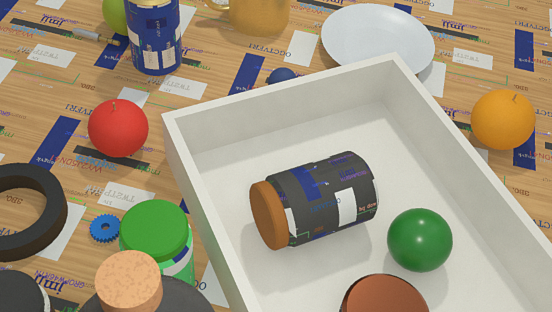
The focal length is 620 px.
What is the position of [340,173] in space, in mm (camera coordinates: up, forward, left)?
(-18, 625, -65)

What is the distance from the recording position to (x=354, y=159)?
639 mm

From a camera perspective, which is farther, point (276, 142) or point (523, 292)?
point (276, 142)

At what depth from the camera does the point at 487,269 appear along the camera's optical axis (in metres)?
0.659

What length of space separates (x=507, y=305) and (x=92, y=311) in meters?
0.467

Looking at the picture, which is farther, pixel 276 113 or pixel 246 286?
pixel 276 113

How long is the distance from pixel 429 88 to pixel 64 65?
1.598 feet

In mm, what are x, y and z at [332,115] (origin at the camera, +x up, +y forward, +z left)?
(52, 783, -72)

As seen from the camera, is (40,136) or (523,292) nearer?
(523,292)

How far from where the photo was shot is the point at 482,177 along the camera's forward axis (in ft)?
2.139

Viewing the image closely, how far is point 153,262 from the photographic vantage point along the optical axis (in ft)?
0.961

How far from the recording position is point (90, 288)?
0.615 m

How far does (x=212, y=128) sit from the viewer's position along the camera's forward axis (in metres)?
0.705

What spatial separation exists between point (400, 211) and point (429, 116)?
0.380 ft

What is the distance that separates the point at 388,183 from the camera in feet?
2.367

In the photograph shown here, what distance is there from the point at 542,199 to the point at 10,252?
593 mm

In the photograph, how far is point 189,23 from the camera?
880 mm
